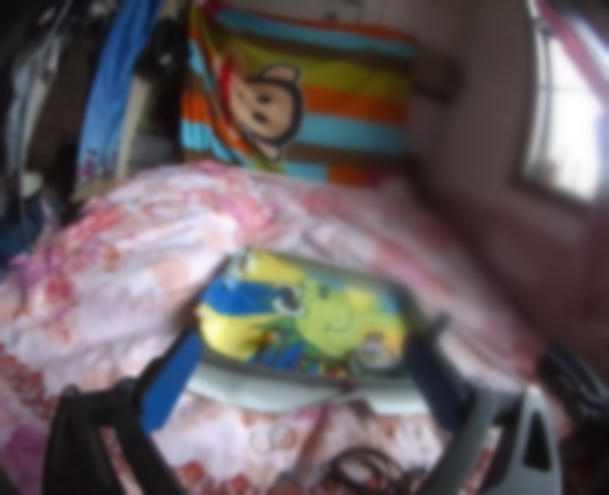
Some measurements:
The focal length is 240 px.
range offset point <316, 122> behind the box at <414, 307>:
0.97 m.
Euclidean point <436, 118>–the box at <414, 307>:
1.81 m.
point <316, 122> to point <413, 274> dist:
1.16 m.
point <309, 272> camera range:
0.47 m.
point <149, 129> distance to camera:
1.04 m.
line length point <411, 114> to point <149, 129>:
1.78 m.
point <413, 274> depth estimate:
0.69 m.
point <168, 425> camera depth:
0.16 m.
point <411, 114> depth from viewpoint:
1.49 m.
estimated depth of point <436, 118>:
1.52 m.
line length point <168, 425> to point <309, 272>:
0.37 m.
